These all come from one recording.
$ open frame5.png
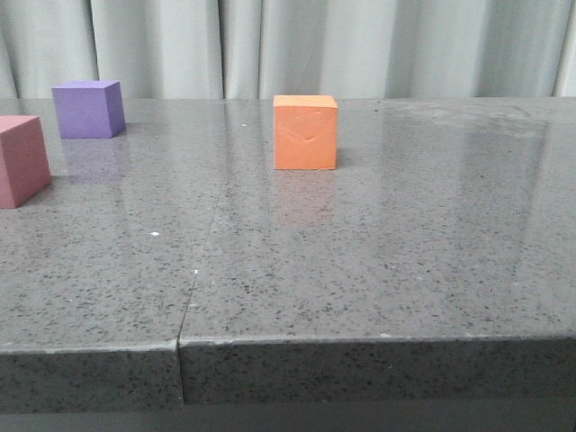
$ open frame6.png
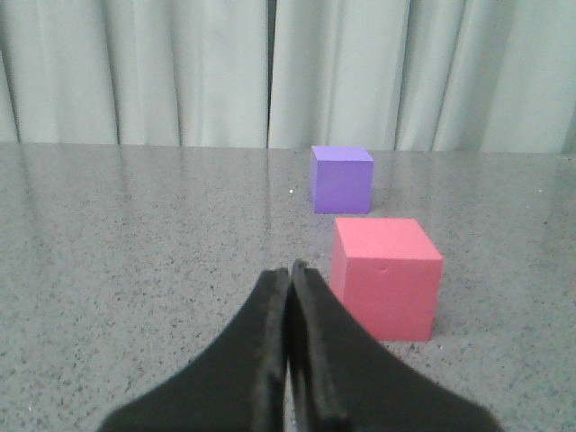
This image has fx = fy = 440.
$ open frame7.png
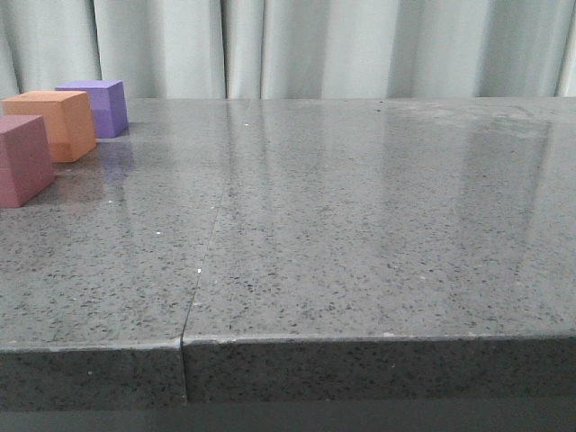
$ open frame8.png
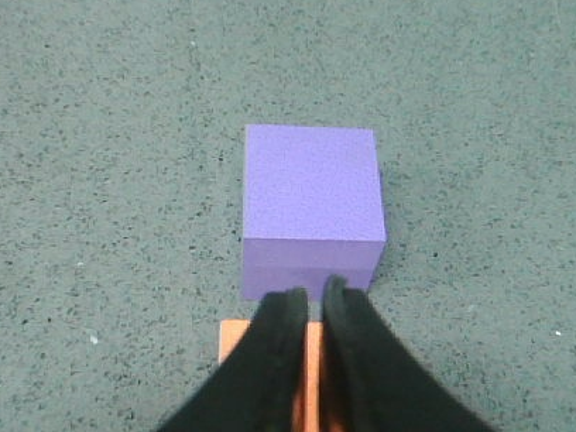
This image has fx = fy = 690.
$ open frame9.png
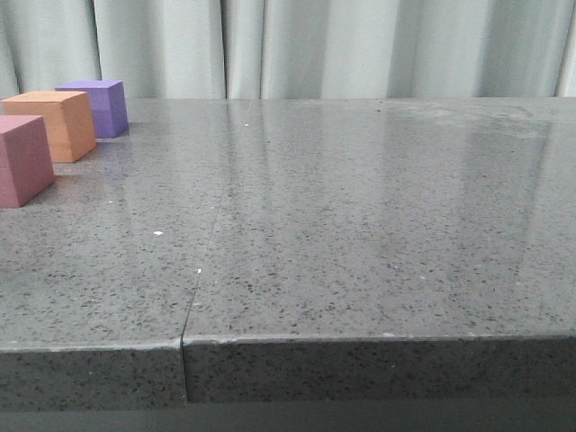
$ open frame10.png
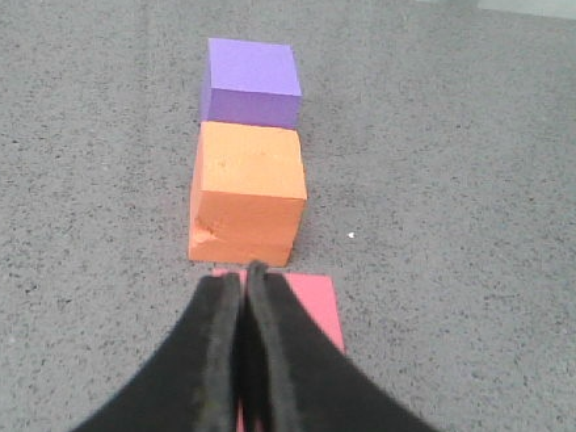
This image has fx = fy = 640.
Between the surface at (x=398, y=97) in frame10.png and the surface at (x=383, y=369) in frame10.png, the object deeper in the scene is the surface at (x=398, y=97) in frame10.png.
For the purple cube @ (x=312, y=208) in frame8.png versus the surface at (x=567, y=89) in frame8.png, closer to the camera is the purple cube @ (x=312, y=208) in frame8.png.
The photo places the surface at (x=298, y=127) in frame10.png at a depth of 49 cm.
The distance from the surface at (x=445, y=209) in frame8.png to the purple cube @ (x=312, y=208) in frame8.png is 11 cm.
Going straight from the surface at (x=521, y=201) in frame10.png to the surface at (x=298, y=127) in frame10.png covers 17 cm.
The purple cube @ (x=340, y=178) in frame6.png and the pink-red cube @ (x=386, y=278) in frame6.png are 21 cm apart.
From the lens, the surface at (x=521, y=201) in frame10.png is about 49 cm away.
